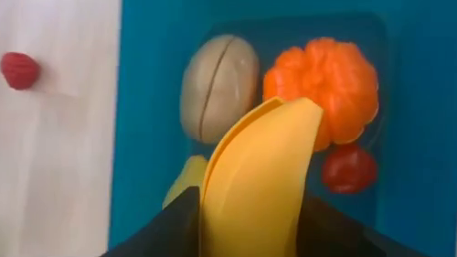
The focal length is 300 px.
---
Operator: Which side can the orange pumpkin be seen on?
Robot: right
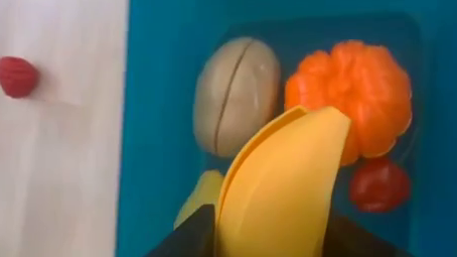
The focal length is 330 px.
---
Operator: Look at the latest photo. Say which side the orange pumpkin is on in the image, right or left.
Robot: right
